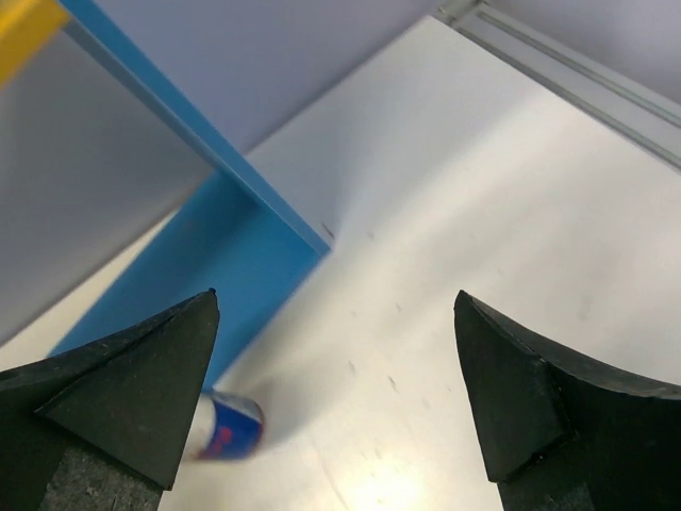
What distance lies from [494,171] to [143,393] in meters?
0.341

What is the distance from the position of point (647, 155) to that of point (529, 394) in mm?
327

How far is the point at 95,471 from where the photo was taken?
0.263 feet

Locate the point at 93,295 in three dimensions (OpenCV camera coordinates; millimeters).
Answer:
(-306, 50, 495)

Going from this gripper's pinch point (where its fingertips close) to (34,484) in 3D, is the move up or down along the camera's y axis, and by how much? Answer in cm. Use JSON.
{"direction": "down", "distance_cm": 2.0}

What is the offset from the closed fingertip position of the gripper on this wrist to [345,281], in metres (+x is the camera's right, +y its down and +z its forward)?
(0.002, 0.007, 0.230)

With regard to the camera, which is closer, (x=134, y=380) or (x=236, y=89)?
(x=134, y=380)

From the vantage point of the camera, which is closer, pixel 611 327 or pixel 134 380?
pixel 134 380

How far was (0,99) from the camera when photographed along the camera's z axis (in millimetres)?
356

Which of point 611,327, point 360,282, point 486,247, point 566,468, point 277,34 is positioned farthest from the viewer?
point 277,34

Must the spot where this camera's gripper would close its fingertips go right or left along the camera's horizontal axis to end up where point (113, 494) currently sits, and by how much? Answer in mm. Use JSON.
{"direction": "left", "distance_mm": 44}

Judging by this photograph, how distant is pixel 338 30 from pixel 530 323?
1.175 ft

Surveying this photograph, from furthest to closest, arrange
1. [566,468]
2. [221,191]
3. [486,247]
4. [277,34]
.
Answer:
[221,191], [277,34], [486,247], [566,468]

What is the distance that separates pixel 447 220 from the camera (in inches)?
14.43

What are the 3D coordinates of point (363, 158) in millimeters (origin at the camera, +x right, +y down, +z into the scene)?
(15, -98, 432)

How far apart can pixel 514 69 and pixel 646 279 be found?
0.775ft

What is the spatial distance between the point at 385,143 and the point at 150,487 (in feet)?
1.247

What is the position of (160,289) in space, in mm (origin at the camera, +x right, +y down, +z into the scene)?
(-204, 38, 449)

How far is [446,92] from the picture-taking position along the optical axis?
428 mm

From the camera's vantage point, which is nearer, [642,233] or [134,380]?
[134,380]

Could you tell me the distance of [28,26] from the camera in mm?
177

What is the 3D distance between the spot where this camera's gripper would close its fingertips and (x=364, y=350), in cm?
20.5

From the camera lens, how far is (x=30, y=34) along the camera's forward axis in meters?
0.180

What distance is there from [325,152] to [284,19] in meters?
0.137

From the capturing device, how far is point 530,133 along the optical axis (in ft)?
1.221

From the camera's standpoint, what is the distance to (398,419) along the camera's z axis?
1.023 feet

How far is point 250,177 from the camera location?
29.4 cm
